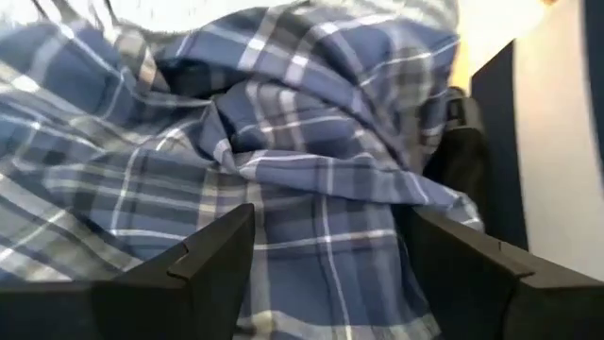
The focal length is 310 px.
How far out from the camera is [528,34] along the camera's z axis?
0.300 meters

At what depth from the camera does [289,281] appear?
0.358 feet

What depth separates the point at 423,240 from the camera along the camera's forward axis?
0.091 meters

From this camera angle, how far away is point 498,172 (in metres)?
0.313

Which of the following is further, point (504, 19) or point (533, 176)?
point (504, 19)

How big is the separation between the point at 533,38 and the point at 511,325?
33.8 centimetres

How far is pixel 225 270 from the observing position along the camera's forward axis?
0.075 m

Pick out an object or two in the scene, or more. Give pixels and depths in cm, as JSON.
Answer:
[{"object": "plaid shirt", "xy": [282, 170], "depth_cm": 11.0}]

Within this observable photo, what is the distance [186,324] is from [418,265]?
6.9 cm

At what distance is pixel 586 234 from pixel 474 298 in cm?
22.3

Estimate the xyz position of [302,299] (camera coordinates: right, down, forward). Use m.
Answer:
(0.000, 0.046, 0.107)

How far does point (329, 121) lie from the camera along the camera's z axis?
117 mm

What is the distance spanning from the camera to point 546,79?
0.270 metres

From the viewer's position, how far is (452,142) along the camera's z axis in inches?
9.67

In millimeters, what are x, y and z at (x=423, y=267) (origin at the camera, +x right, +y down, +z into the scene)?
(37, 29, 92)

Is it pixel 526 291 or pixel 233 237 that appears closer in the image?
pixel 526 291

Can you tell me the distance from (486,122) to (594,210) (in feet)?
0.501

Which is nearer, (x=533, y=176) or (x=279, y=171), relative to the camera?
(x=279, y=171)
